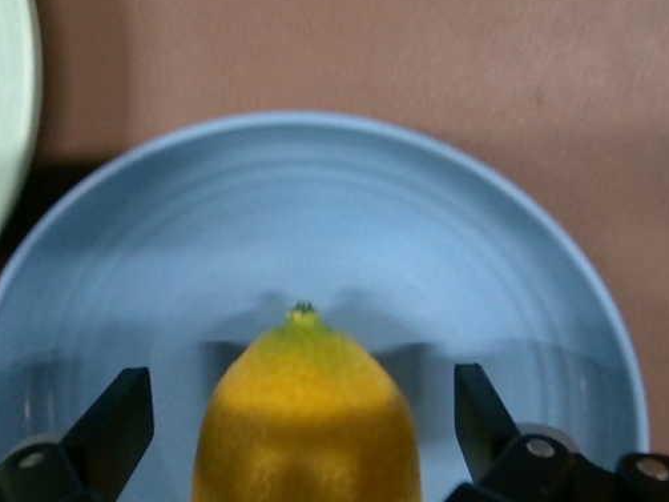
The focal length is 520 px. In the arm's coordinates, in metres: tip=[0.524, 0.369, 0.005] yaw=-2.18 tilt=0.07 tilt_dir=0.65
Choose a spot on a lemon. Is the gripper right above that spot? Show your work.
Lemon: at (306, 409)
Where the gripper would land: (304, 372)
Gap right in the image: about 0.006 m
Gap up in the image: about 0.011 m (measured parallel to the ground, though from here the point appears below the landing spot)
Image right, in the arm's axes = (cos(yaw), sin(yaw)) = (cos(-2.18), sin(-2.18)) = (-0.572, -0.820)
Image up, in the arm's axes = (-sin(yaw), cos(yaw)) = (0.820, -0.572)
Move = gap right * image right + gap up * image up = 0.006 * (-0.572, -0.820) + 0.011 * (0.820, -0.572) = (0.006, -0.011) m
New position = tip + move = (0.524, 0.369) + (0.006, -0.011) = (0.530, 0.358) m
Distance to move = sqrt(0.006^2 + (-0.011)^2) = 0.013 m
Lined up (within 0.02 m)? 0.013 < 0.02, so yes
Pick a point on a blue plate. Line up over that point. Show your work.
Blue plate: at (309, 208)
Where the gripper would land: (304, 372)
Gap right in the image: about 0.003 m
Gap up in the image: about 0.053 m
Image right, in the arm's axes = (cos(yaw), sin(yaw)) = (cos(-2.18), sin(-2.18)) = (-0.572, -0.820)
Image up, in the arm's axes = (-sin(yaw), cos(yaw)) = (0.820, -0.572)
Move = gap right * image right + gap up * image up = 0.003 * (-0.572, -0.820) + 0.053 * (0.820, -0.572) = (0.042, -0.033) m
New position = tip + move = (0.524, 0.369) + (0.042, -0.033) = (0.566, 0.336) m
Distance to move = sqrt(0.042^2 + (-0.033)^2) = 0.053 m
Lined up before moving (within 0.02 m)? 0.053 >= 0.02, so no
